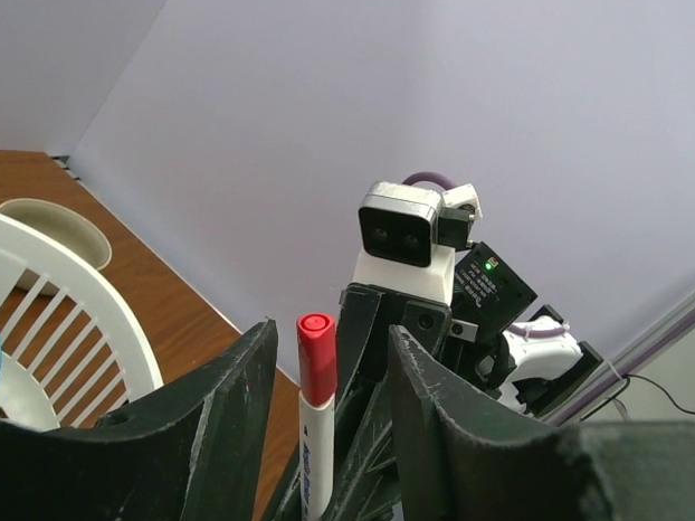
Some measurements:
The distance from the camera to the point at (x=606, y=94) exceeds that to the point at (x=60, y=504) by 24.7 inches.
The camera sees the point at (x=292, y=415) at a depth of 29.6 inches.
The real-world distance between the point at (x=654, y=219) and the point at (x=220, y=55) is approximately 31.4 inches.
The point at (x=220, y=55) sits 31.1 inches from the camera.
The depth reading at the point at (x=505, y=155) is 28.4 inches.
